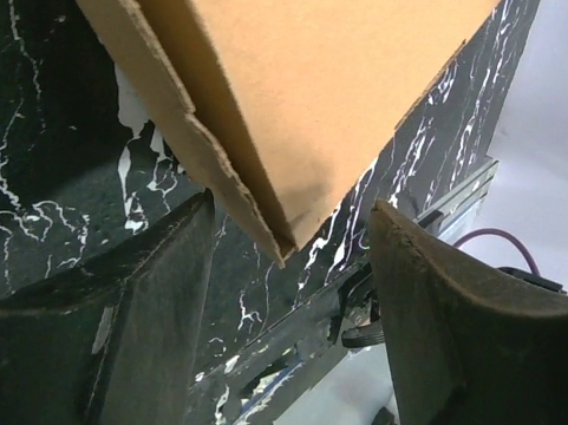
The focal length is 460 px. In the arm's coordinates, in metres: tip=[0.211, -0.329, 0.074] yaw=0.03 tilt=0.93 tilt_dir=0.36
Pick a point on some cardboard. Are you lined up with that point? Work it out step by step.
Cardboard: at (278, 6)
Where the gripper would land if it went straight down: (289, 206)
Error right in the picture ≈ -0.010 m
Error up in the picture ≈ 0.069 m
Picture right, in the arm's axes = (cos(yaw), sin(yaw)) = (cos(0.03), sin(0.03)) = (1.000, 0.030)
Picture up, in the arm's axes = (-sin(yaw), cos(yaw)) = (-0.030, 1.000)
Move = error right × picture right + error up × picture up = -0.010 × (1.000, 0.030) + 0.069 × (-0.030, 1.000) = (-0.012, 0.069) m
Goal = tip + move = (0.211, -0.329) + (-0.012, 0.069) = (0.199, -0.260) m
Length of the move = √((-0.012)² + 0.069²) = 0.070 m
Lined up (within 0.02 m)? 0.070 ≥ 0.02, so no
